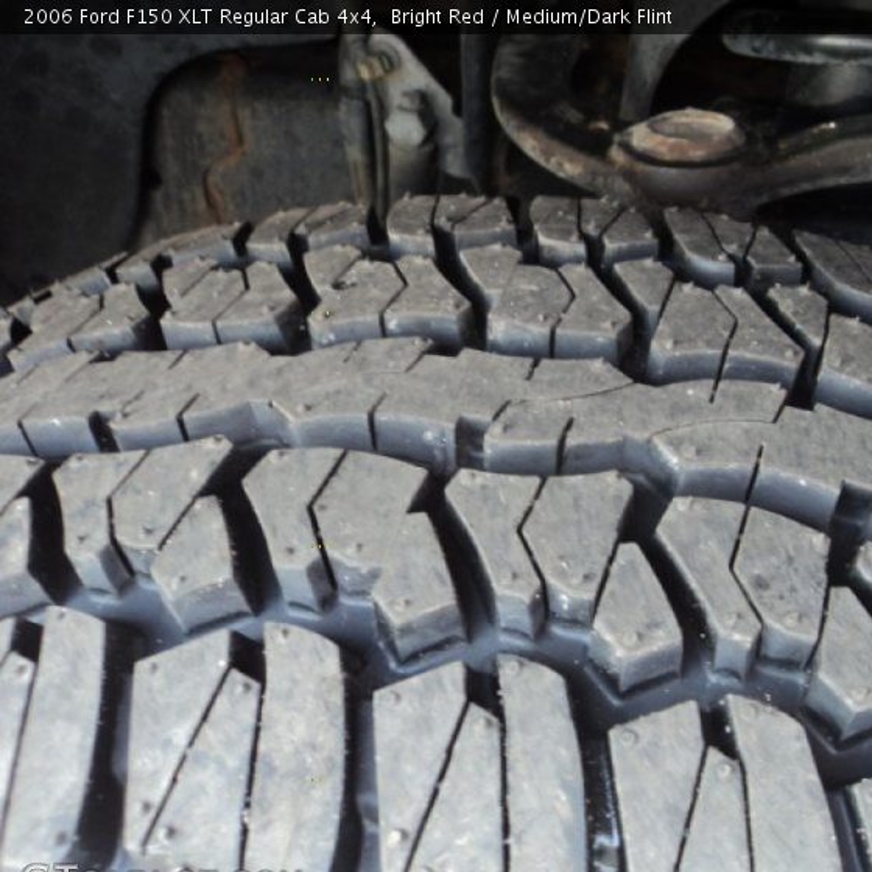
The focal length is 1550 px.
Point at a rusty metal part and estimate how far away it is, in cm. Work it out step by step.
Position in the image: (685, 137)
Opposite edges: (618, 140), (746, 137)
Size in pixels = sqrt((746 - 618)**2 + (140 - 137)**2) = 128 px
Actual size ~ 5.0 cm
Distance from the camera = focal length * actual size / size in pixels = 1550 * 5.0 / 128 = 60.5 cm
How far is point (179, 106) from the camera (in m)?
0.76
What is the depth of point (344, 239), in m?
0.56
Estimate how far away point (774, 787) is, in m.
0.39
